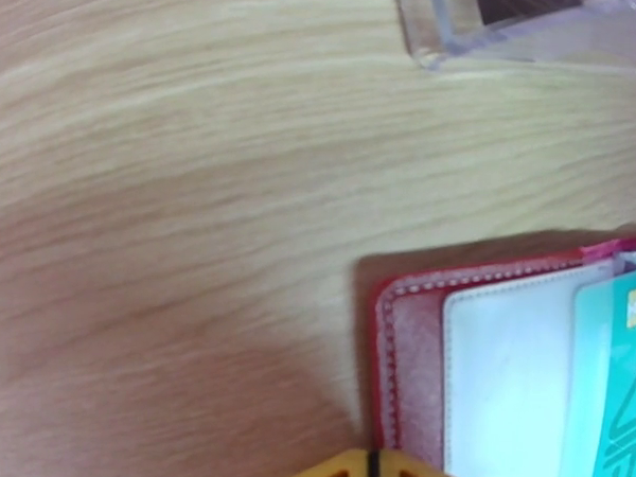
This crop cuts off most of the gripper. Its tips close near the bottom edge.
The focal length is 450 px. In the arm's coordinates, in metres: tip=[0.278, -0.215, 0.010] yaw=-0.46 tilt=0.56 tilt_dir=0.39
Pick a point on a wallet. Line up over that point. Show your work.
Wallet: pixel (539, 377)
Spot straight below the gripper: (367, 455)
Offset right in the picture ≈ 0.043 m
Offset up in the picture ≈ 0.015 m
Picture right, in the arm's axes = (cos(yaw), sin(yaw)) = (cos(-0.46), sin(-0.46)) = (0.896, -0.444)
Picture up, in the arm's axes = (-sin(yaw), cos(yaw)) = (0.444, 0.896)
Move = offset right × picture right + offset up × picture up = 0.043 × (0.896, -0.444) + 0.015 × (0.444, 0.896) = (0.045, -0.006) m
Goal = tip + move = (0.278, -0.215) + (0.045, -0.006) = (0.323, -0.221) m
Length of the move = √(0.045² + (-0.006)²) = 0.045 m
Already lined up (within 0.02 m)? 0.045 ≥ 0.02, so no
